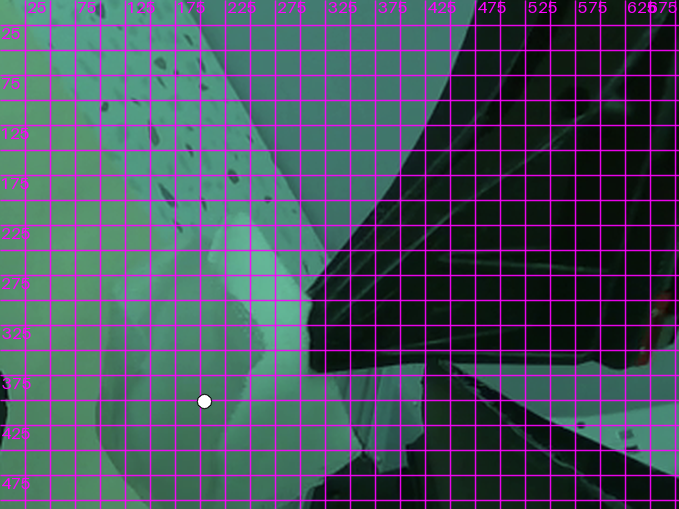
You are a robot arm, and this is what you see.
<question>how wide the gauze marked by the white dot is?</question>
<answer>46 mm</answer>
